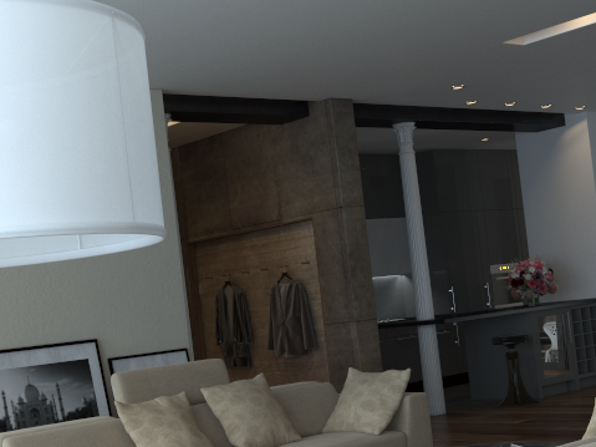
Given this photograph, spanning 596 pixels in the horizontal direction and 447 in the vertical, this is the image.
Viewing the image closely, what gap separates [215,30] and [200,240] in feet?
14.8

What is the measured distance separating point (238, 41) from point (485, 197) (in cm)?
780

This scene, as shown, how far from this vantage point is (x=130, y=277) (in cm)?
818

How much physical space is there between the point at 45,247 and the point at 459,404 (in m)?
9.77

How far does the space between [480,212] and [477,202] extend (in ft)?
0.47

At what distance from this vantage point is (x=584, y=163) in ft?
40.6

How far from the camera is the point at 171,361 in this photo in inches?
326

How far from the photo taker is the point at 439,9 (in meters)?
7.16

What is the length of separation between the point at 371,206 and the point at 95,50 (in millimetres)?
12082

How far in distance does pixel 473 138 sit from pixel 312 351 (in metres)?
4.47

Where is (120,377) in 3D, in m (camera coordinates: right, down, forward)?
(-1.03, 0.89, 6.32)

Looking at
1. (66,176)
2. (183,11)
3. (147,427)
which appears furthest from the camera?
(183,11)

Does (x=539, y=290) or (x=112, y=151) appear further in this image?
(x=539, y=290)

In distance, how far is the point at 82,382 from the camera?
25.3 ft

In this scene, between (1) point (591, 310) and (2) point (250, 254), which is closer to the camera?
(2) point (250, 254)

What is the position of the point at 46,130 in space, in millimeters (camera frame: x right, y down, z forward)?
(-375, -139, 1647)

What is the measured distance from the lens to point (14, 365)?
7434 mm

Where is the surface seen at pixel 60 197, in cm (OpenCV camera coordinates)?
(-36, -4, 165)

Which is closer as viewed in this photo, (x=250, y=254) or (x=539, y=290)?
(x=250, y=254)

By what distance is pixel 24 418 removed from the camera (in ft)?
24.1

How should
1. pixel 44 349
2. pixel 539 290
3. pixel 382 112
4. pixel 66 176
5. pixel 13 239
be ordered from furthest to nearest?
pixel 539 290 → pixel 382 112 → pixel 44 349 → pixel 13 239 → pixel 66 176

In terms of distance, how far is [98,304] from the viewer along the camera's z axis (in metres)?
7.97

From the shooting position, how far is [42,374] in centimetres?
755
